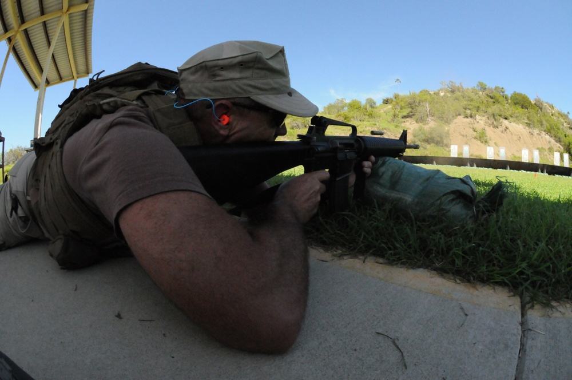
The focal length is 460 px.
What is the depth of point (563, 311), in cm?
98.7
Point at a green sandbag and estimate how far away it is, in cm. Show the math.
Location: (422, 192)
Opposite edges: (367, 178), (475, 205)
Span in the image = √((475 − 367)² + (205 − 178)²) = 111 px
Real span ≈ 33.6 cm
Depth = focal length × real span ÷ span in the image = 460 × 33.6 ÷ 111 = 139.2 cm
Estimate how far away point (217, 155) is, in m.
1.004
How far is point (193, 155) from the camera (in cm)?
96.2
